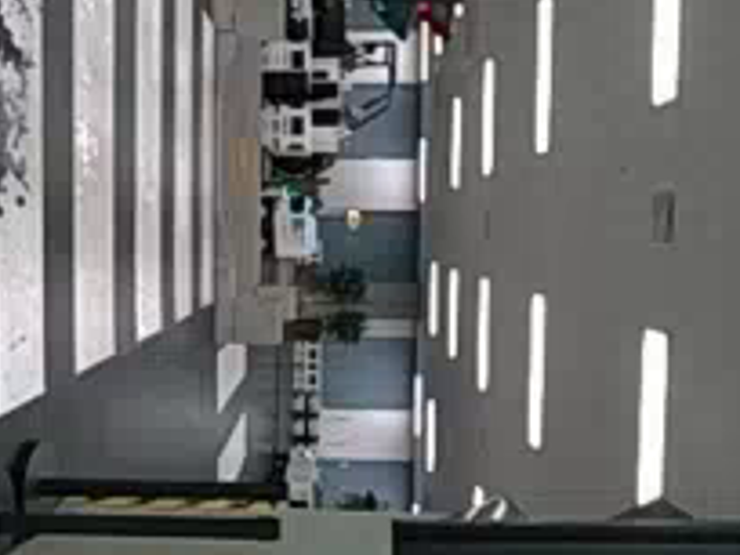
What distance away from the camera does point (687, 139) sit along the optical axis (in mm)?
3914

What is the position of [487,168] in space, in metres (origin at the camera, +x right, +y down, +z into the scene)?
(1.248, -1.183, 8.764)

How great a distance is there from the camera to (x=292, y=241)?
9.320 metres

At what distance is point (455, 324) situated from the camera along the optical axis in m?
11.123

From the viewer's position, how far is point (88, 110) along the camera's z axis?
10.435ft

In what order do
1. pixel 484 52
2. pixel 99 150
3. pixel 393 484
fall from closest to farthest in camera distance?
1. pixel 99 150
2. pixel 484 52
3. pixel 393 484

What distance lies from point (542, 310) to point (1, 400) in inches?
188.17

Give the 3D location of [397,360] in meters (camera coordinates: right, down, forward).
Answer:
(0.382, 1.304, 12.420)

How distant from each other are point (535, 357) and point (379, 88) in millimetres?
7069

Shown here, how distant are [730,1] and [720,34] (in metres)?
0.143

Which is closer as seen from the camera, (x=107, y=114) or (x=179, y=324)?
(x=107, y=114)

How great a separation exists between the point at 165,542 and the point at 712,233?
8.736ft

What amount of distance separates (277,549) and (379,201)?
1004.1cm

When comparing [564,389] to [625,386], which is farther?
[564,389]

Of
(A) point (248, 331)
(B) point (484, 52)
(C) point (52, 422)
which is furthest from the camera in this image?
(B) point (484, 52)

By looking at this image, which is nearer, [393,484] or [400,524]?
[400,524]

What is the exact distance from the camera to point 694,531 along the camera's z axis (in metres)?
1.619

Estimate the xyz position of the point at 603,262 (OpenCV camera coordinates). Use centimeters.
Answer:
(142.0, -8.9, 503.7)

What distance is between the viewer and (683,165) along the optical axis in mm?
3937

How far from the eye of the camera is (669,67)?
4098mm

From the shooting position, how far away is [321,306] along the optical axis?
12416 millimetres

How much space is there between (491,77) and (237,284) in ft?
12.158

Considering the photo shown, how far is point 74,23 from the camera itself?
296.5 centimetres
